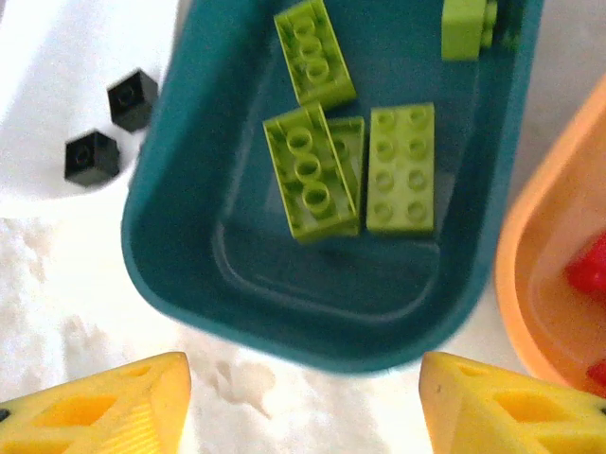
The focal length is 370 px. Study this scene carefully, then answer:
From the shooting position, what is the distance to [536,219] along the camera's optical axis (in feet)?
0.541

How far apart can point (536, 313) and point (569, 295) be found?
0.63 inches

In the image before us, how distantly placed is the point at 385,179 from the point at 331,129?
0.153 feet

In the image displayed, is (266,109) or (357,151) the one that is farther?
(266,109)

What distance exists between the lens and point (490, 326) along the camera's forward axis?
0.175 m

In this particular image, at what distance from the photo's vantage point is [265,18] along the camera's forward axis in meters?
0.243

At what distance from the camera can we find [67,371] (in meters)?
0.262

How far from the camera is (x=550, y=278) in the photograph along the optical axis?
16.6cm

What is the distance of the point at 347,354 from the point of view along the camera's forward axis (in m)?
0.140

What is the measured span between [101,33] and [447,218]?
0.331 meters

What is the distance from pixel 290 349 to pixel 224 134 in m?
0.146

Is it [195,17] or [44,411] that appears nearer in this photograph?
[44,411]

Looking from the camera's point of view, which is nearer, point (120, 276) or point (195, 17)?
point (195, 17)

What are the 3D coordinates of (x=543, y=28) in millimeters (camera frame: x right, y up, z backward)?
(128, 108, -197)

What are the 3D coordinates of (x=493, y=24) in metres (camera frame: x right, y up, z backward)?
(0.094, 0.102, -0.182)

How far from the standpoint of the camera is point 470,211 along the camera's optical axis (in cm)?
15.9

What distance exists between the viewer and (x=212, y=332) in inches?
5.93

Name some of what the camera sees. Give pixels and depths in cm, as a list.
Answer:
- teal tub [180,227]: 20.7 cm
